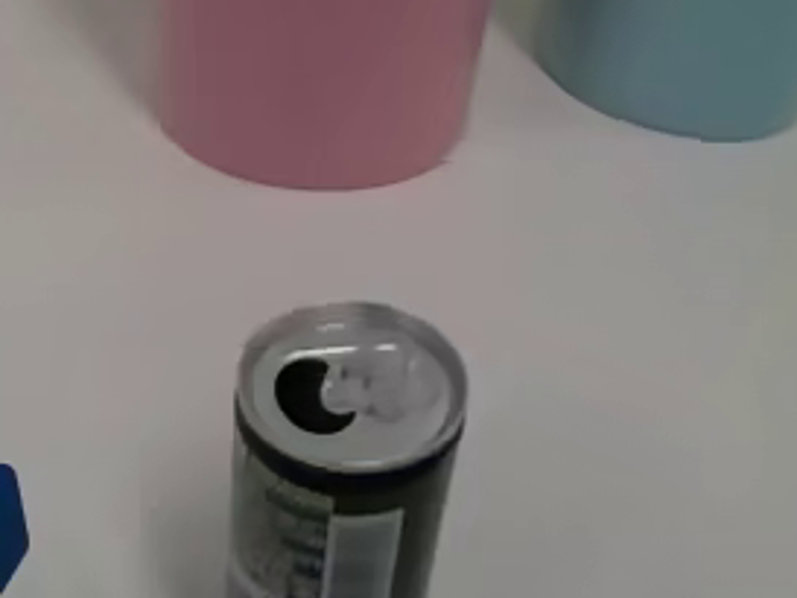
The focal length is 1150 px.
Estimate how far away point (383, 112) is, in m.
0.489
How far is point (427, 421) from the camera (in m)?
0.256
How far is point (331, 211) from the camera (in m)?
0.490
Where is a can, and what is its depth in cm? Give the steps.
Pixel: (343, 447)
Edges: (231, 505), (438, 525)
Size in the image = √((438 - 231)² + (525 - 505)²) = 208 px
Physical size ≈ 4.7 cm
Depth = focal length · physical size / size in the image = 1150 · 4.7 / 208 = 26.0 cm
